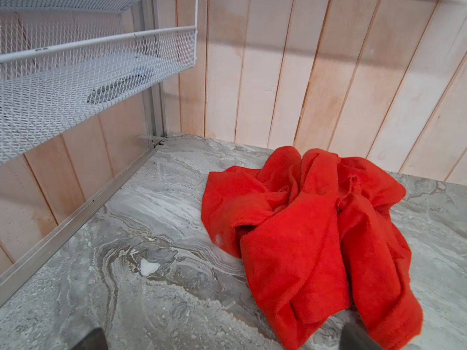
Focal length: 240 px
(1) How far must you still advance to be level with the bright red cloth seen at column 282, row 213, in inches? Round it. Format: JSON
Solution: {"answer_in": 4}
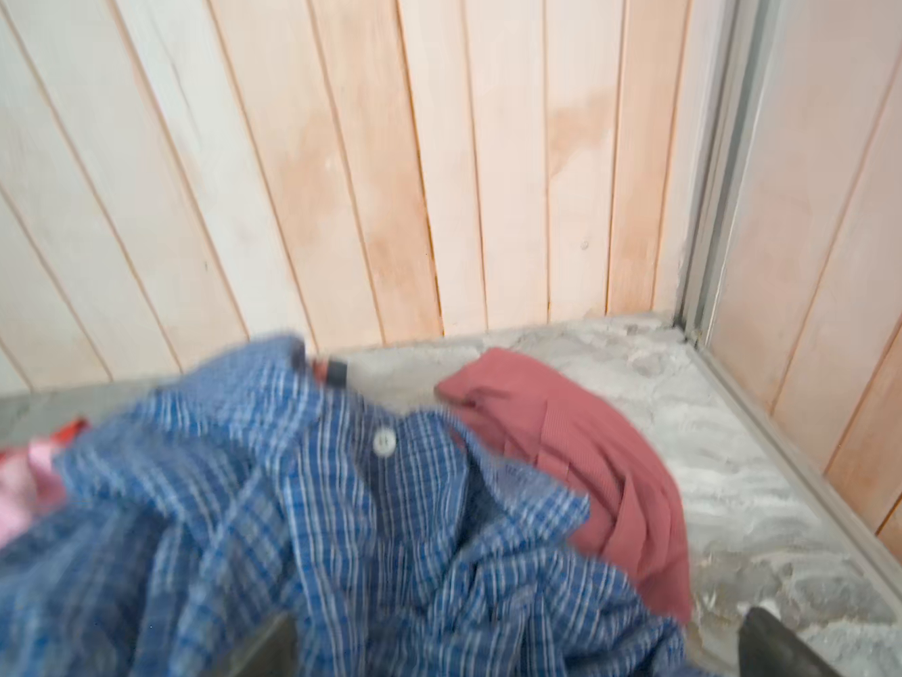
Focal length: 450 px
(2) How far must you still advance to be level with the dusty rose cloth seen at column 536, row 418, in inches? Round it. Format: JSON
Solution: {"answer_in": 8}
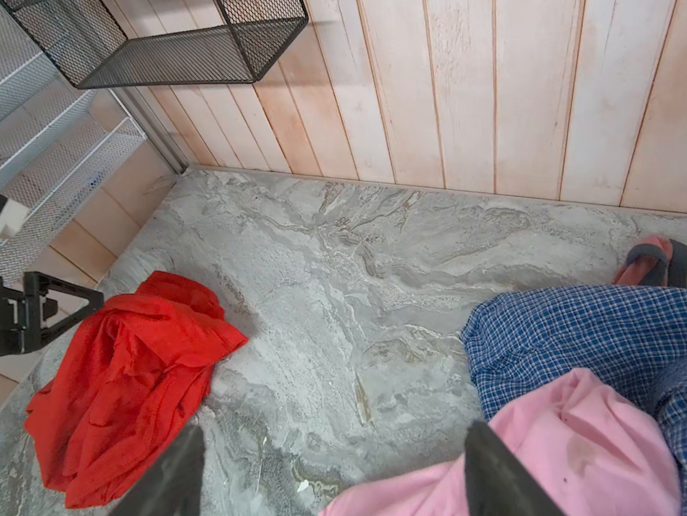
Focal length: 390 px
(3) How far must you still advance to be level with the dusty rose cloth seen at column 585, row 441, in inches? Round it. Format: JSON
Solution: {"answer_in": 3}
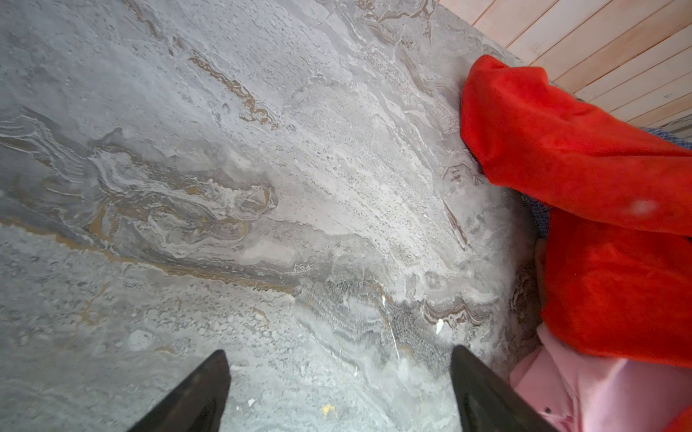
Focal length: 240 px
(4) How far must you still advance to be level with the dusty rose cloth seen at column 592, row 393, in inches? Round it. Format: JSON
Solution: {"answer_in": 2}
